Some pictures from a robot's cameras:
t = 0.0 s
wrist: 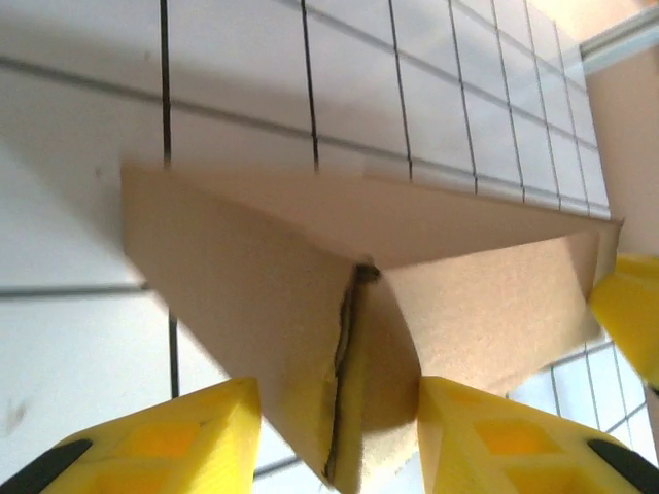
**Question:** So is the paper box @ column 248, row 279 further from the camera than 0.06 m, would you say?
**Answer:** Yes

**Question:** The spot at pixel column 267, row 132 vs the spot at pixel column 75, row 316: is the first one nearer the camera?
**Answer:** No

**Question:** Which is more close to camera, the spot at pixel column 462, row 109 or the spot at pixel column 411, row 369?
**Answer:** spot at pixel column 411, row 369

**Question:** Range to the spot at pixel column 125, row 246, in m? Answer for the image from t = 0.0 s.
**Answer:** 0.192

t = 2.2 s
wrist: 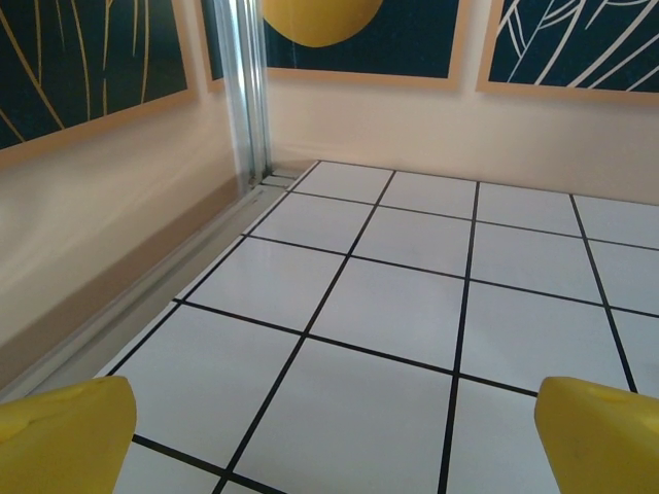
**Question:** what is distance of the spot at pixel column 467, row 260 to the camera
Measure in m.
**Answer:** 0.347

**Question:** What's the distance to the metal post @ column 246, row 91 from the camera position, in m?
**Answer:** 0.495

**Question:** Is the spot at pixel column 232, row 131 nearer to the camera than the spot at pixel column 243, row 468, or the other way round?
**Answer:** spot at pixel column 243, row 468

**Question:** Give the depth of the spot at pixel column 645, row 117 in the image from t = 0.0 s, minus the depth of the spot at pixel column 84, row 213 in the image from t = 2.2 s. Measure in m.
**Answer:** 0.315

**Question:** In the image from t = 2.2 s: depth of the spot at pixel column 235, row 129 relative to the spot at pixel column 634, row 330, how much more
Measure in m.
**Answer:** 0.238

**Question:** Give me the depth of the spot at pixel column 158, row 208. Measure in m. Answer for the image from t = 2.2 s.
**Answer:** 0.416

